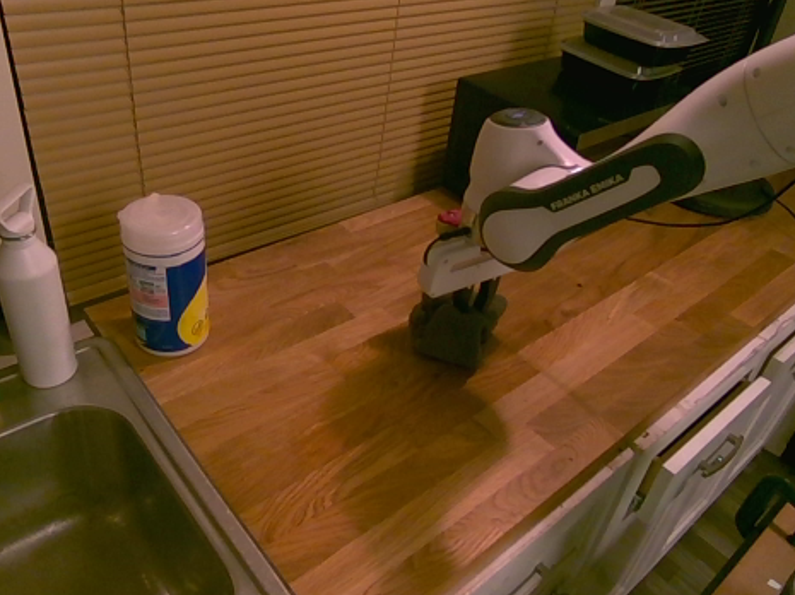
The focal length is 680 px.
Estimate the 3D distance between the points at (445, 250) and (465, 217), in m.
0.05
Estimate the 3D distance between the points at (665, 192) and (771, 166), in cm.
9.0
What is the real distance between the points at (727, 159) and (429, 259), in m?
0.39
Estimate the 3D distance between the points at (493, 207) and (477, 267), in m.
0.20
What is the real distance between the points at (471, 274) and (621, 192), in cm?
31.7
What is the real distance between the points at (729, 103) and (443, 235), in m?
0.38
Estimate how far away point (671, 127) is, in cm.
63.2
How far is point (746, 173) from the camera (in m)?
0.62
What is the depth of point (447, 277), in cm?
92.8
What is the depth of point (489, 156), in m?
0.83
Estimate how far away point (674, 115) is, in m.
0.64
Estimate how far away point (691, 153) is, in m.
0.62
